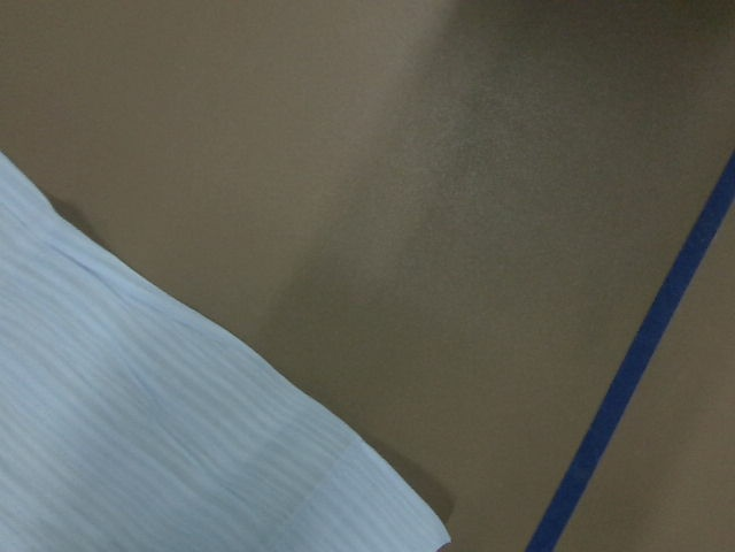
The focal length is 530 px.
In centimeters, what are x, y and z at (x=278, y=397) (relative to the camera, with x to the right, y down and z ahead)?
(-3.7, 5.0, 21.6)

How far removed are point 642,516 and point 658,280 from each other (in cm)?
9.7

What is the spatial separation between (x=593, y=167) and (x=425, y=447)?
5.42 inches

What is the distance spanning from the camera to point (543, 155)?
22.7cm

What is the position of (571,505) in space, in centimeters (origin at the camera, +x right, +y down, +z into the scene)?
(8.2, 9.4, 21.6)

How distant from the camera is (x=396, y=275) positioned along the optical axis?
221mm

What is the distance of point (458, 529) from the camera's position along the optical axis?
0.214 meters

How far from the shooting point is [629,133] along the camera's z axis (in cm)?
22.9

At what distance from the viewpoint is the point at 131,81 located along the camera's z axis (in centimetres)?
22.5

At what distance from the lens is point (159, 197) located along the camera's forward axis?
22.1 cm

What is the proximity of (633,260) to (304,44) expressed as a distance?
167mm

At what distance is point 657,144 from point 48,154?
258mm

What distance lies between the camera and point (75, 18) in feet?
0.744

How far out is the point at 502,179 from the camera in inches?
8.89

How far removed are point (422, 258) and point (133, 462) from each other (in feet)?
0.468

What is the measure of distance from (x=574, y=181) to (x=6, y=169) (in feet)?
0.784

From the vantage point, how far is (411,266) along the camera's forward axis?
222mm

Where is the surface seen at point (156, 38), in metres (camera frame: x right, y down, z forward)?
(-0.091, -0.101, 0.227)
